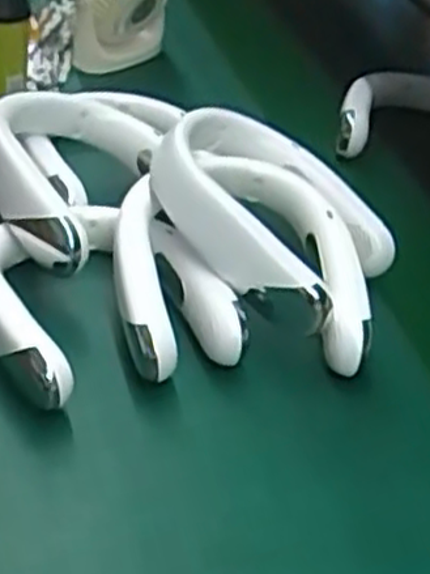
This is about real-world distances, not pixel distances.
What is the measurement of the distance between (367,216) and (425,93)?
40.3cm

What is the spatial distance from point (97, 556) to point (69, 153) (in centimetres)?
46.9

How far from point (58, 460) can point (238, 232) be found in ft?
0.75

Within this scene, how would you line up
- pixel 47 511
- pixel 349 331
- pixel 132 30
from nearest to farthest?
pixel 47 511 < pixel 349 331 < pixel 132 30

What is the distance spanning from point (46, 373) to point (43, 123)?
312mm

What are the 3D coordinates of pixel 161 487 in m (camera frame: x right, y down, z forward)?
(-0.036, 0.134, 0.579)

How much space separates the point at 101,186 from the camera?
3.045 feet

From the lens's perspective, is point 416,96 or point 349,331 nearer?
point 349,331

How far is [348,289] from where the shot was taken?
0.71m

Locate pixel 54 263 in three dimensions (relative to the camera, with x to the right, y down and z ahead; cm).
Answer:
(-13.0, -1.9, 70.0)

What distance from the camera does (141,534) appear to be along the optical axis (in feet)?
1.79

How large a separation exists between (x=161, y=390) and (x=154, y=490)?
0.10 metres

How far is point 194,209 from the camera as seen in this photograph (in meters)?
0.72

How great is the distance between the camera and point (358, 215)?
81.8 centimetres

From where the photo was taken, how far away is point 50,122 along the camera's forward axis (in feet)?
2.71

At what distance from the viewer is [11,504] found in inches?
21.60

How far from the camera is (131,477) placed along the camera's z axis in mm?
579

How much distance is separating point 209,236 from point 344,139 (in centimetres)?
35.7

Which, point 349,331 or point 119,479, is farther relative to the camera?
point 349,331

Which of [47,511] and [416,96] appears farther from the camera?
[416,96]

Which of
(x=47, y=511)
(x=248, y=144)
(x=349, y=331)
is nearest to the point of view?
(x=47, y=511)

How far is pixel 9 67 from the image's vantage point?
0.91m

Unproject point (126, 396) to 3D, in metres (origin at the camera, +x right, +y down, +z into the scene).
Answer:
(-0.067, 0.083, 0.653)
